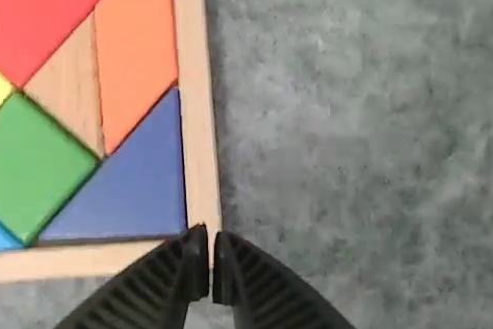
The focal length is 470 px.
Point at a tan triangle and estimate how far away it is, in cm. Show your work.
Position in the image: (75, 83)
Edge pixels: (25, 89), (98, 83)
Size in the image = sqrt((98 - 25)^2 + (89 - 83)^2) = 73 px
Actual size: about 2.6 cm
Distance from the camera = focal length * actual size / size in the image = 470 * 2.6 / 73 = 16.7 cm
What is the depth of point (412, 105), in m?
0.16
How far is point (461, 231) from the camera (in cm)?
15.4
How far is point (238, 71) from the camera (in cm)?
16.0
